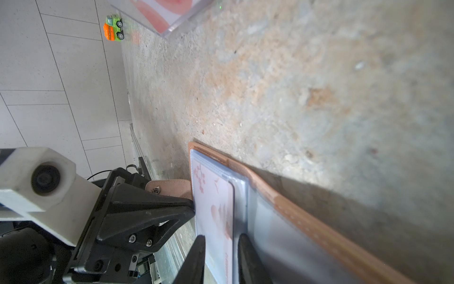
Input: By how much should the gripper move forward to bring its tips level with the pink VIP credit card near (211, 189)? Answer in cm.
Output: 3.1
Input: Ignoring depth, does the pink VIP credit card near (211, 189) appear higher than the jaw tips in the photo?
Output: yes
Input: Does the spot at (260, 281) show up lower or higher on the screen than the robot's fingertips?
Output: lower
